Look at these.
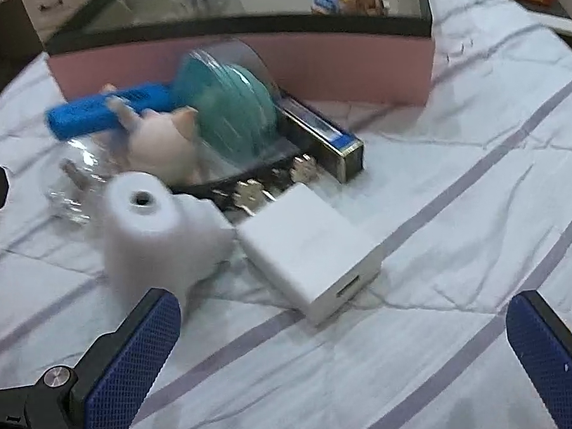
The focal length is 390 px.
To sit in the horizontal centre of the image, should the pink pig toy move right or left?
Right
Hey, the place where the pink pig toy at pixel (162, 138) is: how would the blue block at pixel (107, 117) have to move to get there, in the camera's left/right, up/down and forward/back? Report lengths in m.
0.031 m right; 0.012 m down; 0.005 m forward
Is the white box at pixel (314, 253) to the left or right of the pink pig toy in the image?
Right
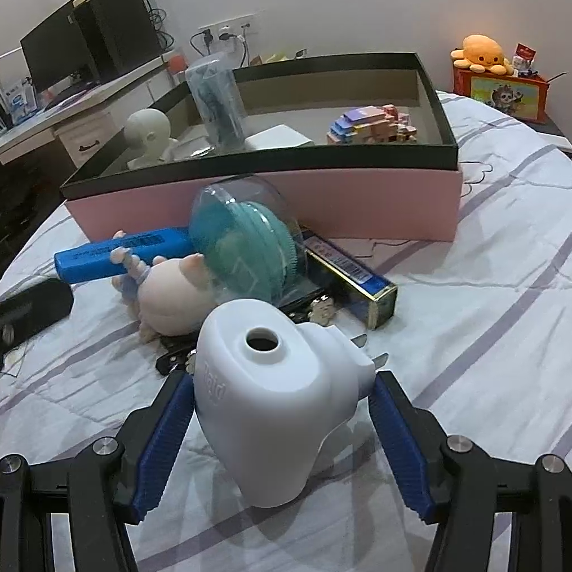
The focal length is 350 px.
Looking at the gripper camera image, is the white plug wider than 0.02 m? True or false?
True
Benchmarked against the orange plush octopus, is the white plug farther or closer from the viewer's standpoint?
Closer
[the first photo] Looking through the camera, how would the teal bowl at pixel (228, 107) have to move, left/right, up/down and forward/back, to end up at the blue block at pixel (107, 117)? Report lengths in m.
0.063 m left; 0.004 m down; 0.015 m back
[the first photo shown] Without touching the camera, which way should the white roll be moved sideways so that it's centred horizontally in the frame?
Right
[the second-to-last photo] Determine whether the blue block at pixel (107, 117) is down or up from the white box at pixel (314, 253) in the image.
Up
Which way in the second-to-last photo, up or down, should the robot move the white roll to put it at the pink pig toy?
Up
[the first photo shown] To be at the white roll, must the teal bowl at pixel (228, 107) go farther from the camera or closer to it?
Closer
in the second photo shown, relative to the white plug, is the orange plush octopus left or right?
Right
